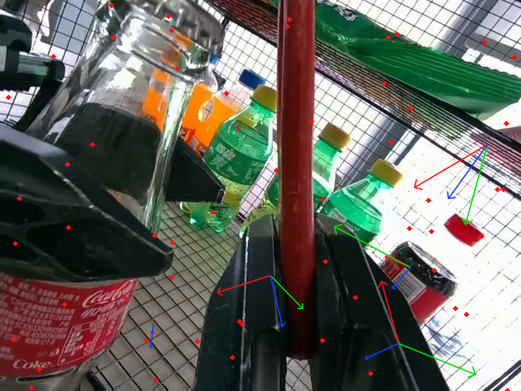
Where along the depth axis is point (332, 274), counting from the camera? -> 6.8cm
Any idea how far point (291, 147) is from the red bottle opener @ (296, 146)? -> 0.1cm
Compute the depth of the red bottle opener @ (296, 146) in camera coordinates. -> 6.5cm
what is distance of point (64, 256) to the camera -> 7.5cm
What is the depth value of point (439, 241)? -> 28.2cm
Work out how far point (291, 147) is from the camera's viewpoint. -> 6.5cm
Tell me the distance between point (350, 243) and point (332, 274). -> 1.0cm
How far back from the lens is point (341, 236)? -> 7.6cm
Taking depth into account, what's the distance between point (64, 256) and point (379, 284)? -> 7.1cm
